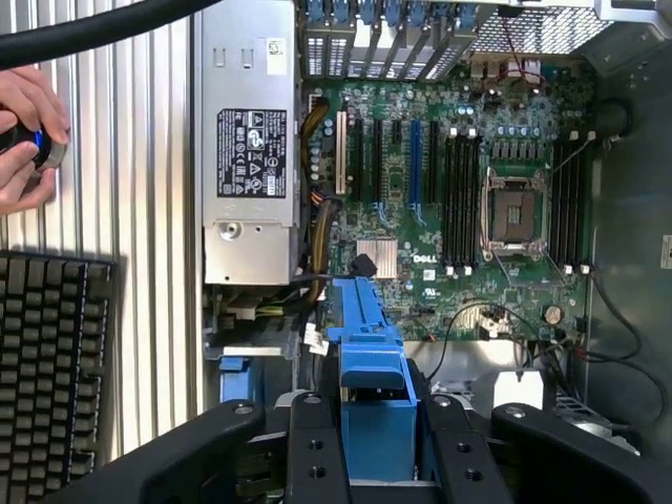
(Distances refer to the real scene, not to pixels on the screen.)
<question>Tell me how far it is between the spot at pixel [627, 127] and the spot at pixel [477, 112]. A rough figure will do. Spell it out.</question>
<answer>fifteen centimetres</answer>
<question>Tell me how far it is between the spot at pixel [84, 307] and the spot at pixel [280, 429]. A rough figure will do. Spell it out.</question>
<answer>forty-three centimetres</answer>
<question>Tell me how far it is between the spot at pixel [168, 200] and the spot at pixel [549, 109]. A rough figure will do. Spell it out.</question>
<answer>forty-four centimetres</answer>
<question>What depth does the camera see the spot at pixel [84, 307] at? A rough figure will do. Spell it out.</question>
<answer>forty-four centimetres</answer>
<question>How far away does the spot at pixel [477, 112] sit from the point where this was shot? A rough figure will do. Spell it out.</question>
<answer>forty-six centimetres</answer>
